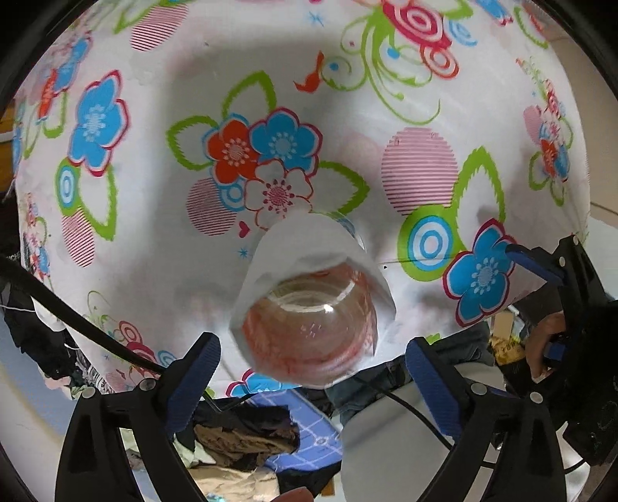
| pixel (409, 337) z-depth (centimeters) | 18 |
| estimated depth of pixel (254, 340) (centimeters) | 9 |
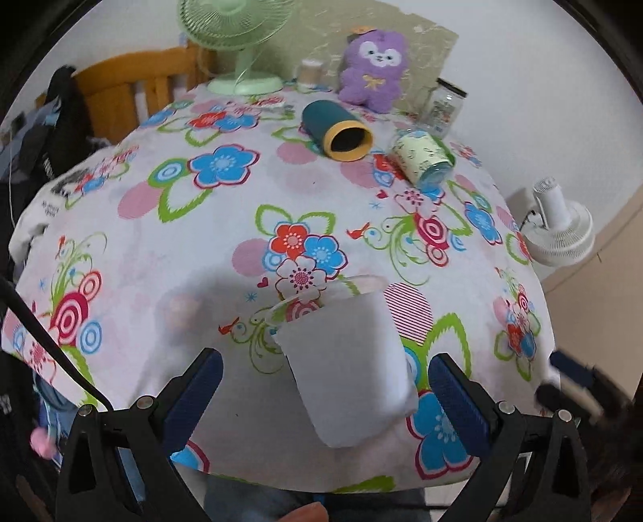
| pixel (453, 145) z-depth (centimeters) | 47 |
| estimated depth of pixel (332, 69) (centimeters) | 45 |
